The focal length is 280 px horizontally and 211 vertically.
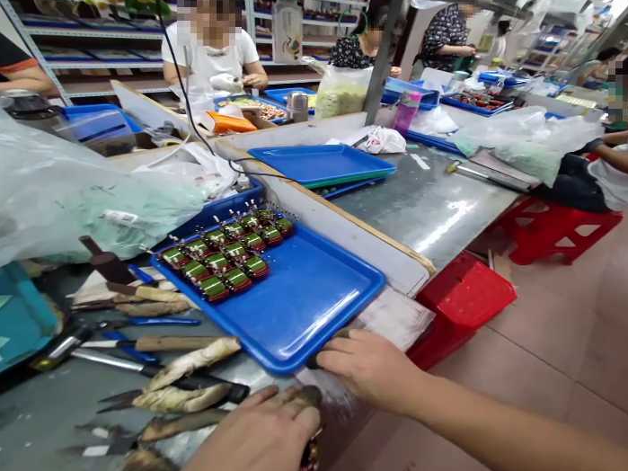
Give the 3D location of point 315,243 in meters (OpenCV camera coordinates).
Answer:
(0.006, 0.019, 0.579)

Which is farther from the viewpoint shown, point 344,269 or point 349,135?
point 349,135

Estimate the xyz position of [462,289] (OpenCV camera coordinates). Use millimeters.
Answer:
(445, 211, 834)

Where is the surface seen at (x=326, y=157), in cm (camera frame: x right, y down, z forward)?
(3.9, -31.2, 82.6)

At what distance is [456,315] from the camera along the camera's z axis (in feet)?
2.549

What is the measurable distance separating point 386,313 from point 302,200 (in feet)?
0.988

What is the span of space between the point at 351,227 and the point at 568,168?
1.590 m

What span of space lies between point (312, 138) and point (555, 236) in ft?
5.099

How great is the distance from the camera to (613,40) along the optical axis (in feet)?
7.642

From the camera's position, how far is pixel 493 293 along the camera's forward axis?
82.1cm

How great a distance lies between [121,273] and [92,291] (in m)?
0.046

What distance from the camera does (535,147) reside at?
2.781 feet

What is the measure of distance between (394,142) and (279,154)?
1.238 ft

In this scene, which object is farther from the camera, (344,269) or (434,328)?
(434,328)

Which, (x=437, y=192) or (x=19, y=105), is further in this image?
(x=437, y=192)

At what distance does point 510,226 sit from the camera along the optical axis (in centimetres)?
163.5

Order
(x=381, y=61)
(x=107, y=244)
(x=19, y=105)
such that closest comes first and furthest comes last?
(x=107, y=244)
(x=19, y=105)
(x=381, y=61)

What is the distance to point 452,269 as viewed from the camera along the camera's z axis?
903 millimetres

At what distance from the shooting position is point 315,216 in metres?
0.552

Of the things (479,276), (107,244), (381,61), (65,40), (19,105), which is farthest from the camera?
(65,40)

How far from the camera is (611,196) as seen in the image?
3.576ft

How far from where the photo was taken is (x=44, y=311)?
0.409 meters

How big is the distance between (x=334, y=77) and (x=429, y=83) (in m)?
0.779
